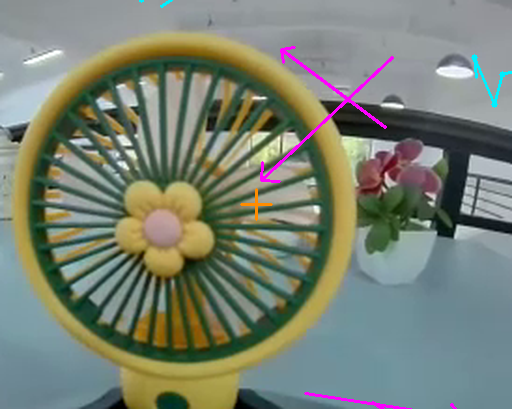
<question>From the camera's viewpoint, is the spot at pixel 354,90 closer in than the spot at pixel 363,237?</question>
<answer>No</answer>
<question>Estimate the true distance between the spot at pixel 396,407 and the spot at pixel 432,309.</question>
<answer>~0.161m</answer>
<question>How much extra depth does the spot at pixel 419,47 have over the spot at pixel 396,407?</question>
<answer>~4.840m</answer>
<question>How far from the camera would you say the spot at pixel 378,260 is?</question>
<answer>~0.311m</answer>
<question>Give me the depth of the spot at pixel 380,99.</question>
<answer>~5.915m</answer>
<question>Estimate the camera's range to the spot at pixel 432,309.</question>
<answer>~0.273m</answer>
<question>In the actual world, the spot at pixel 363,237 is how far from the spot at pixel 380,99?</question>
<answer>~6.540m</answer>
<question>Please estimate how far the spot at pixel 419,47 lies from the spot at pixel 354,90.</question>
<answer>~1.542m</answer>
